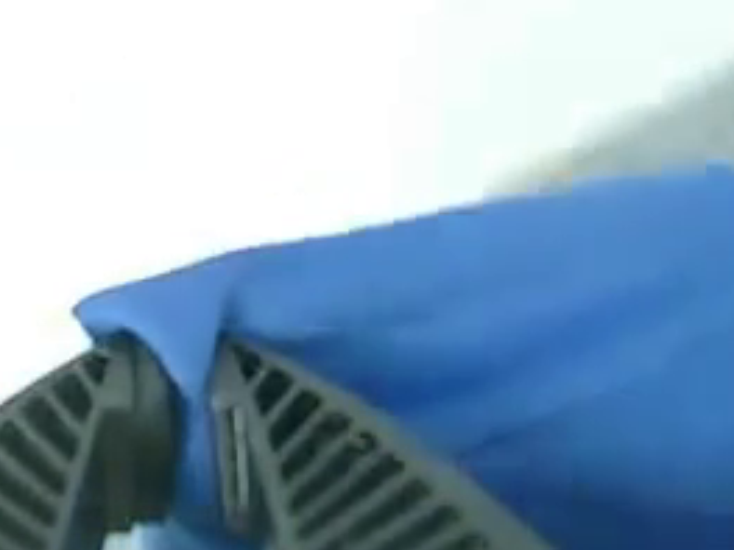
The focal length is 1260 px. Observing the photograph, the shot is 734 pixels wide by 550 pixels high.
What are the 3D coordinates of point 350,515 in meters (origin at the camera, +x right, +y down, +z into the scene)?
(-0.001, 0.019, 0.105)

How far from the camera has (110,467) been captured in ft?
0.383

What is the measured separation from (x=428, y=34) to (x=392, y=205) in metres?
0.089

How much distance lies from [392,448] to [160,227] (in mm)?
455

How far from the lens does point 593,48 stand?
56.7 cm

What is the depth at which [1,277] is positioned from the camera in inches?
21.15

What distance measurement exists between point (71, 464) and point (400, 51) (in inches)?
17.49

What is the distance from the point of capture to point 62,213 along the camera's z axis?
529mm

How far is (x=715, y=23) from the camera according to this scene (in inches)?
22.11

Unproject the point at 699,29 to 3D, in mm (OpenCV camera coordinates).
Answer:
(146, -109, 562)

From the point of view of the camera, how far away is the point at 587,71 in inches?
22.41

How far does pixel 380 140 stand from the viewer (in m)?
0.562

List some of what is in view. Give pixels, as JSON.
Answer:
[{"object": "blue shirt", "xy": [679, 347]}]

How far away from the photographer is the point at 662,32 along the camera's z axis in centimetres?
56.8
